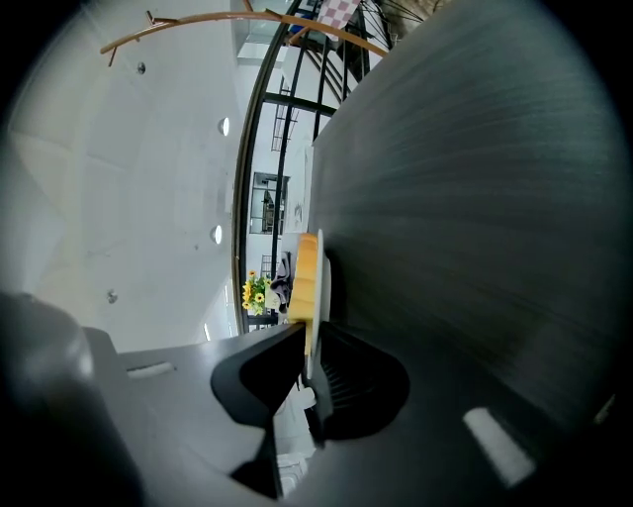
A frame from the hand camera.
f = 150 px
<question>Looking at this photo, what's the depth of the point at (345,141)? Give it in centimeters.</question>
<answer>15.6 centimeters.</answer>
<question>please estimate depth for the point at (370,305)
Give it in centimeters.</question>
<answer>11.1 centimeters.</answer>
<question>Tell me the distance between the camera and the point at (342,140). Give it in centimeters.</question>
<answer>16.2 centimeters.</answer>
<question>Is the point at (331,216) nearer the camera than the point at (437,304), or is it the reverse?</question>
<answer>The point at (437,304).</answer>
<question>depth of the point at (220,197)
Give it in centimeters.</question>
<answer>502.5 centimeters.</answer>
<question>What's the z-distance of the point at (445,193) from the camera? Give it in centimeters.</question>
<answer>5.8 centimeters.</answer>
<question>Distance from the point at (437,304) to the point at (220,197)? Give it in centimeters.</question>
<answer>645.9 centimeters.</answer>
